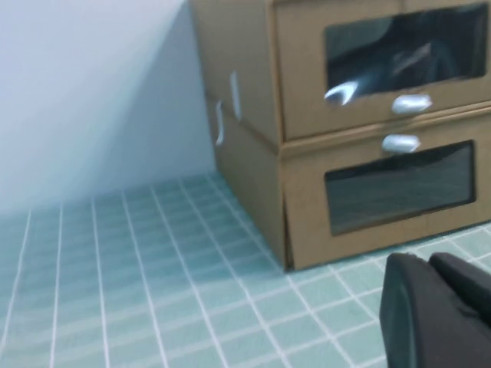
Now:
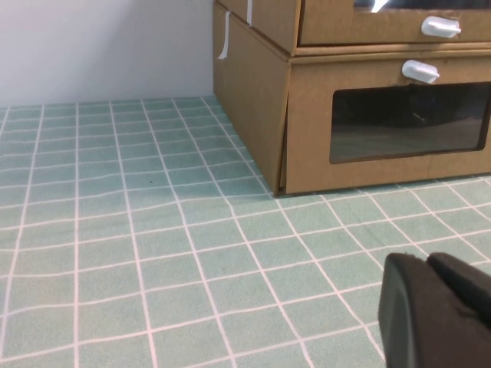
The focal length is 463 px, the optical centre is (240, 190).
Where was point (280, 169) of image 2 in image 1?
[286, 247]
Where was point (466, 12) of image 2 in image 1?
[433, 86]
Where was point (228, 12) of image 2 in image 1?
[219, 103]
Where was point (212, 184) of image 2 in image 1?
[226, 266]
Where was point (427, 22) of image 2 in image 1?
[397, 102]
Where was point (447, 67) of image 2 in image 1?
[426, 135]
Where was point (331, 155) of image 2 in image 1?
[332, 227]
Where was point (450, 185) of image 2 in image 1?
[451, 238]
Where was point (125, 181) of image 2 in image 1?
[144, 274]
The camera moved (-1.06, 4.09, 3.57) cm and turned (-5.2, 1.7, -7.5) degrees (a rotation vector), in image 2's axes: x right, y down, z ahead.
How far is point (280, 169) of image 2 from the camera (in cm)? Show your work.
Same point in image 1: (286, 247)
Lens distortion: small
Corrected for the turn = (286, 247) rotated by (5.2, -1.7, 7.5) degrees = (267, 209)
Parallax in y = 209 - 169 = 40 px
Pixels from centre = 209 - 190 = 19 px
Depth = (focal length · move down - pixels from centre · move ahead) / parallax = (463 · 4.09 - 19 · 3.57) / 40 = (1893.67 - 67.83) / 40 = 1825.84 / 40 = 45.6 cm
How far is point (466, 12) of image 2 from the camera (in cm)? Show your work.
Same point in image 1: (433, 86)
Lens distortion: small
Corrected for the turn = (433, 86) rotated by (5.2, -1.7, 7.5) degrees = (436, 68)
Parallax in y = 68 - 12 = 56 px
Pixels from centre = 68 - 190 = -122 px
Depth = (focal length · move down - pixels from centre · move ahead) / parallax = (463 · 4.09 - (-122) · 3.57) / 56 = (1893.67 - (-435.54)) / 56 = 2329.21 / 56 = 41.6 cm
